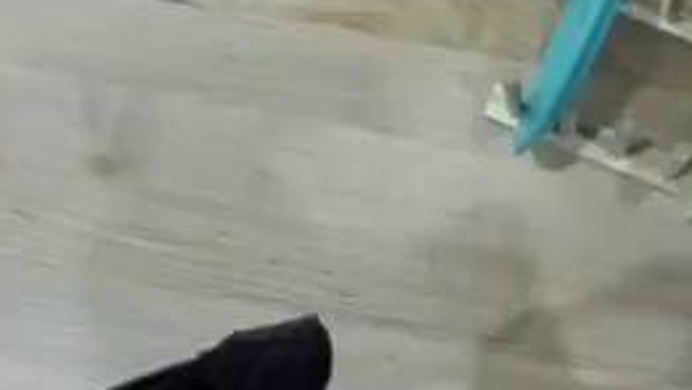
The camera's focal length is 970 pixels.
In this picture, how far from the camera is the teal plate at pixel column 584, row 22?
About 34.4cm from the camera.
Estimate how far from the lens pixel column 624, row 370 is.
Approximately 42.9cm.
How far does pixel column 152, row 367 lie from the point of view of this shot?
Its depth is about 47.6cm.
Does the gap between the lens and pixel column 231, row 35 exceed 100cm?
no
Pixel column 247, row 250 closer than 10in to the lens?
no
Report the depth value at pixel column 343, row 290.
About 46.2cm from the camera.
